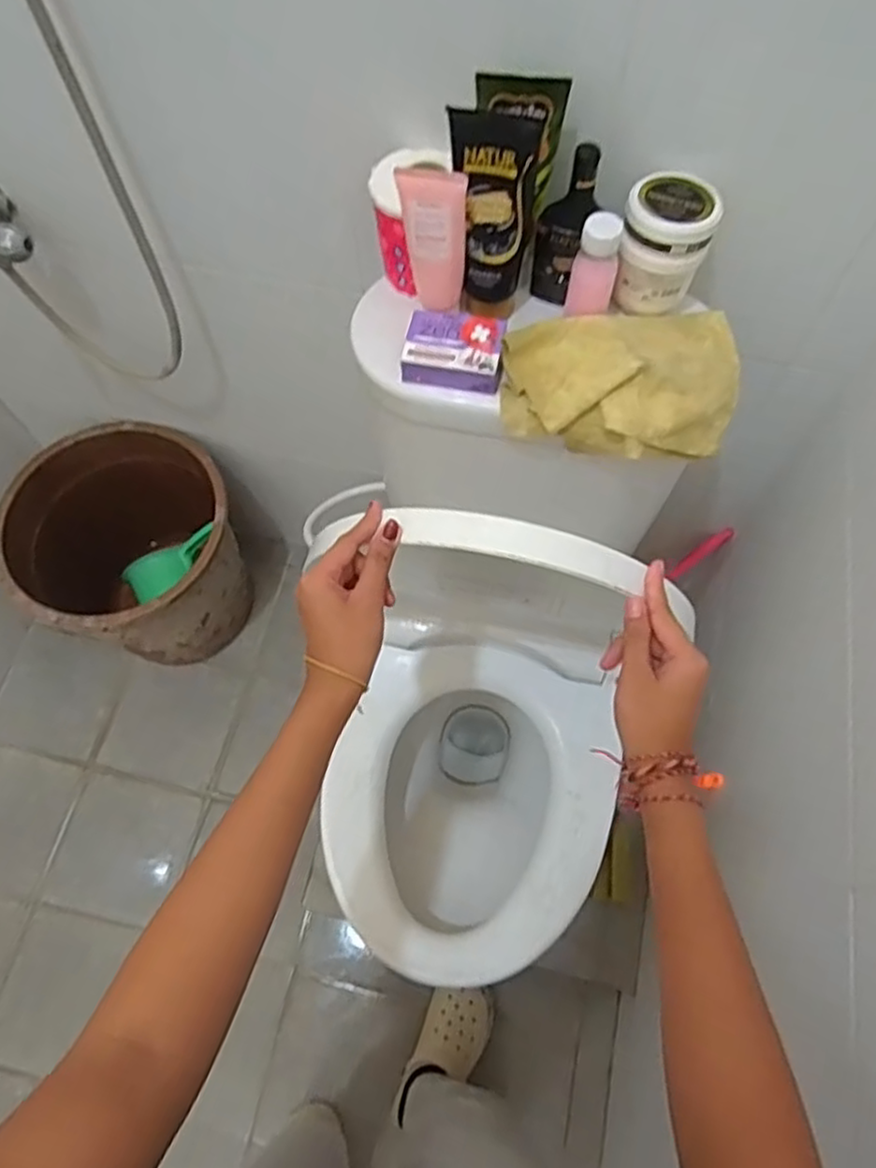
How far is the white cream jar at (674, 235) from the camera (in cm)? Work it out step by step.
Edges: (678, 172), (659, 315)
Real size ≈ 13.2 cm
Size in the image = √((678 - 659)² + (315 - 172)²) = 144 px
Focal length ≈ 700 px
Depth = focal length × real size / size in the image = 700 × 13.2 / 144 = 64.2 cm
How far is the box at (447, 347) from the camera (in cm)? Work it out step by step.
Edges: (403, 344), (501, 357)
Real size ≈ 9.2 cm
Size in the image = √((501 - 403)² + (357 - 344)²) = 99 px
Depth = focal length × real size / size in the image = 700 × 9.2 / 99 = 65.1 cm
